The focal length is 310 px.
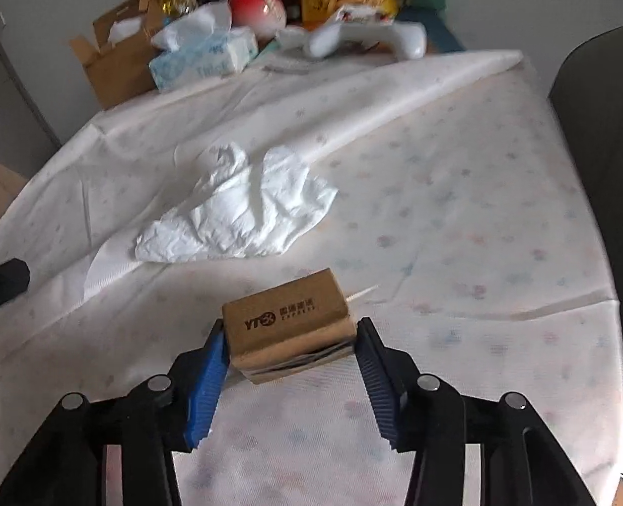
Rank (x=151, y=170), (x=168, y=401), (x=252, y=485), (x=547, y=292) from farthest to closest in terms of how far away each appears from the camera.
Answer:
(x=151, y=170) > (x=547, y=292) > (x=252, y=485) > (x=168, y=401)

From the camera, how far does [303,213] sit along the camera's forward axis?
6.22 inches

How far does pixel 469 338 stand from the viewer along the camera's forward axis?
0.402 ft

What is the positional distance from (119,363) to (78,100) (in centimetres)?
147.5

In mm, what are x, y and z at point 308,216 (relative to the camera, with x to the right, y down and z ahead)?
(-1, -18, 158)

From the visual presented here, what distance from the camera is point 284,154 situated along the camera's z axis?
0.170 metres

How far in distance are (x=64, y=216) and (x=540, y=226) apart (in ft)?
1.329

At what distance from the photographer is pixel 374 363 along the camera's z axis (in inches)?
3.78

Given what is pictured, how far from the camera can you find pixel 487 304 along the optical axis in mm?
129

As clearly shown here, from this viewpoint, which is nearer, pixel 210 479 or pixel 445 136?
pixel 210 479

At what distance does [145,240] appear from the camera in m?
0.168

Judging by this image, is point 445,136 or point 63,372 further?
point 445,136

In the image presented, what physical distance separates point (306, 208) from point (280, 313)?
6.6 centimetres

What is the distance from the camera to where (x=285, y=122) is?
8.72 inches

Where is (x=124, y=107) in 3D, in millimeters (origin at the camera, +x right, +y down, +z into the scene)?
(-299, -235, 392)

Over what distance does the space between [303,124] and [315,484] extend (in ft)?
0.724

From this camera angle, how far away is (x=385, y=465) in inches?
3.89

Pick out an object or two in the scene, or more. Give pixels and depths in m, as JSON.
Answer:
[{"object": "dotted tablecloth", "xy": [468, 202], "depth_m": 0.166}, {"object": "red bottle", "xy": [257, 8], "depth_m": 0.379}, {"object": "crumpled white tissue", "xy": [241, 207], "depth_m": 0.160}, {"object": "small brown cardboard box", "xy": [289, 326], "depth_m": 0.107}, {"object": "open cardboard box", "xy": [116, 56], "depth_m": 0.353}, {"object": "blue tissue pack", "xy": [204, 56], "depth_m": 0.323}]
